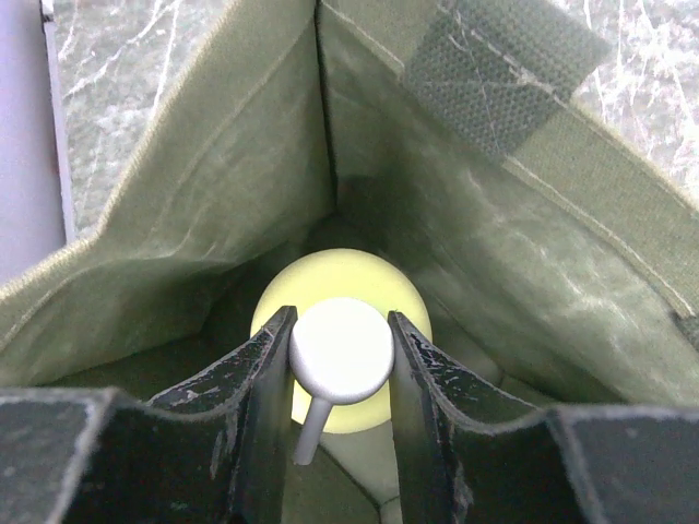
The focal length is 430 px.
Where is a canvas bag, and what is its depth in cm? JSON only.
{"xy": [435, 135], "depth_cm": 14.8}
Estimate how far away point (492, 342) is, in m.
0.32
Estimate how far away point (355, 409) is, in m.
0.17
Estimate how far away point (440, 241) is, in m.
0.24
